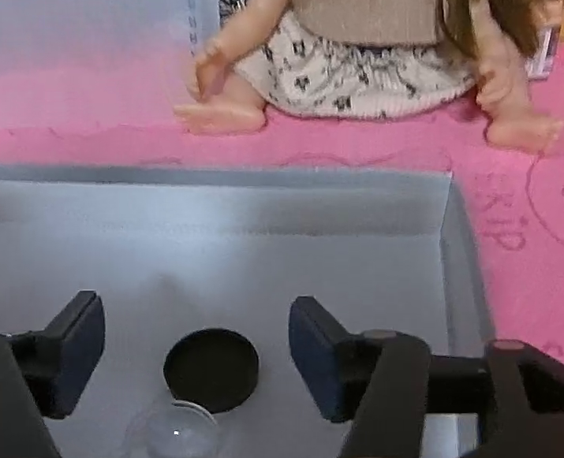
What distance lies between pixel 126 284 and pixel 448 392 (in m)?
0.180

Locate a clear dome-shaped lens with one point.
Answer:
[172,437]

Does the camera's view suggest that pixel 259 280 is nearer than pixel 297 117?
Yes

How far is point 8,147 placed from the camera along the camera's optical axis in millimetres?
345

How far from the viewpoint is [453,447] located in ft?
0.555

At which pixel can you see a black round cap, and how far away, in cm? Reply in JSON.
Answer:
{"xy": [211, 370], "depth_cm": 20.8}

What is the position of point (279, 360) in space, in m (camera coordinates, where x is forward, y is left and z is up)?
(0.212, 0.000, -0.048)

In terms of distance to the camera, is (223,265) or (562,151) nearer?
(223,265)

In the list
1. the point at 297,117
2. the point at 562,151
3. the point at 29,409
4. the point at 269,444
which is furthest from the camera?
the point at 297,117

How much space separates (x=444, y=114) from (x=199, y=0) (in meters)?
0.163

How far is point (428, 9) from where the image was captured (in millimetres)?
305

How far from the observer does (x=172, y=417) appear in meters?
0.196

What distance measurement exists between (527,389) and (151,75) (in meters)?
0.313

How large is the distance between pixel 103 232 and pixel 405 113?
181mm

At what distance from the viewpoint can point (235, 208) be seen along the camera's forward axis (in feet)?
0.846

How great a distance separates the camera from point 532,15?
0.308m

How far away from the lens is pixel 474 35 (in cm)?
29.2

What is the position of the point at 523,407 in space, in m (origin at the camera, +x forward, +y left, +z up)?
(0.073, -0.033, -0.025)

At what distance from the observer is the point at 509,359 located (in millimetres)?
87
